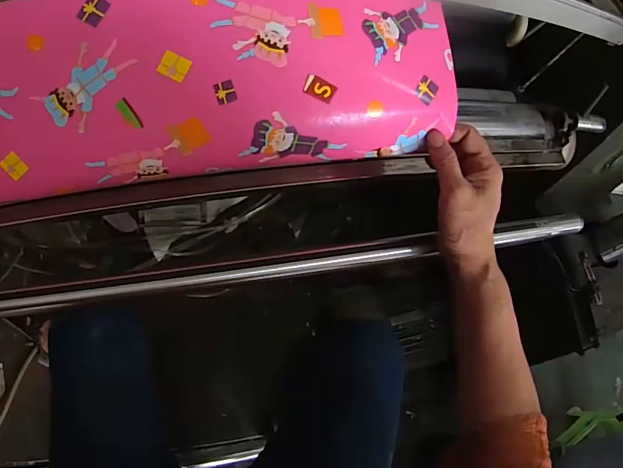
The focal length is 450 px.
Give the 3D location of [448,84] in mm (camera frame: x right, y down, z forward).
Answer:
(119, -124, 352)

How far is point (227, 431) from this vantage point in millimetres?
888

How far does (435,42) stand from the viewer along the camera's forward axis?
34.6cm

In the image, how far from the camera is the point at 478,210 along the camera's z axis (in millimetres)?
352

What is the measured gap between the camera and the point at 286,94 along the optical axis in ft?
1.05

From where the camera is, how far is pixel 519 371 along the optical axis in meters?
0.34

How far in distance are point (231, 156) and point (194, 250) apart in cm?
70.8

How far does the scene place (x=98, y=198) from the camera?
0.38 meters

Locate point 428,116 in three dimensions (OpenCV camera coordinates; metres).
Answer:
(0.100, -0.097, 0.359)

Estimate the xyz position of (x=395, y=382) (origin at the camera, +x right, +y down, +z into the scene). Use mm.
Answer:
(112, 185, 544)

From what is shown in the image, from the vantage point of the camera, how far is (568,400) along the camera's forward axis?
4.353ft

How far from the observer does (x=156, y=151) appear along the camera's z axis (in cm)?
31.8

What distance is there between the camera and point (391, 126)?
0.35 m
